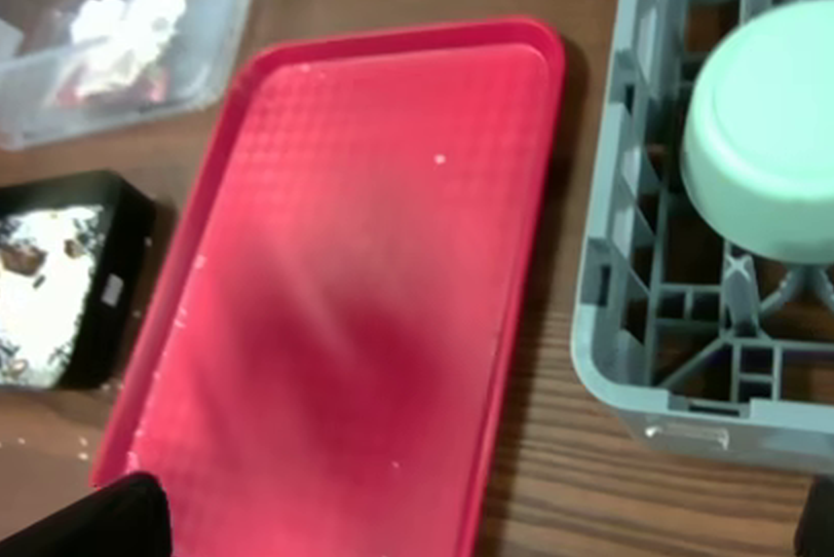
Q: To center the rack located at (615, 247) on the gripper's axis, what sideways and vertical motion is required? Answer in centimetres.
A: right: 5.6 cm / down: 4.4 cm
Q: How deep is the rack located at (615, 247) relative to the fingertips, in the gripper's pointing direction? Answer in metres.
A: approx. 0.198 m
